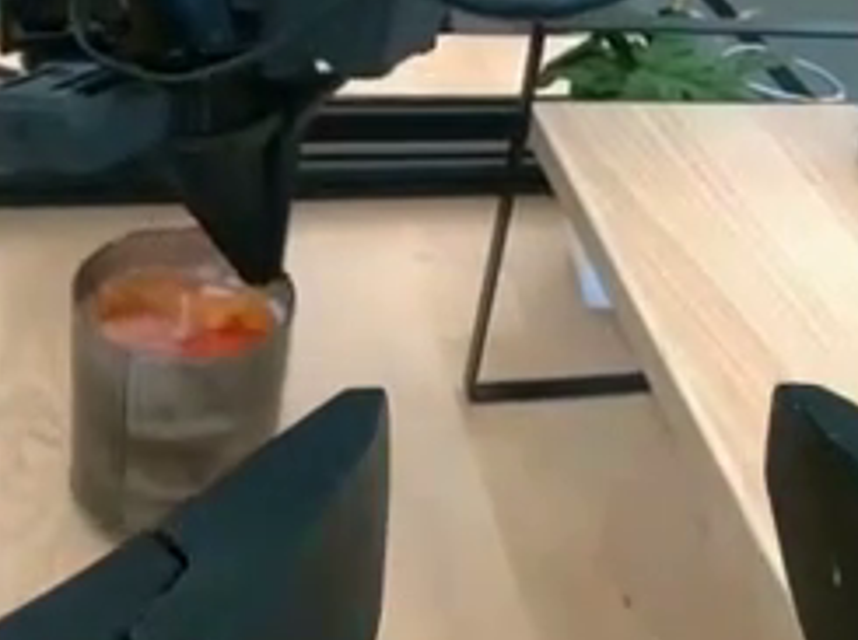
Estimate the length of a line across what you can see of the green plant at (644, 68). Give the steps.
Real span ≈ 10.0 cm
Opposite edges: (544, 68), (768, 68)
Apparent span = 768 - 544 = 224 px
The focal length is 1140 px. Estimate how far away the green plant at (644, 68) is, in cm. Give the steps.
Depth = focal length * real span / apparent span = 1140 * 10.0 / 224 = 50.9 cm
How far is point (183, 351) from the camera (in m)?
0.367
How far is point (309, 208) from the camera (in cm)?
59.0
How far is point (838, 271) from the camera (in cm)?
35.8
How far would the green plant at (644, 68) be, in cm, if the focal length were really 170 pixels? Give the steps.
Depth = focal length * real span / apparent span = 170 * 10.0 / 224 = 7.6 cm
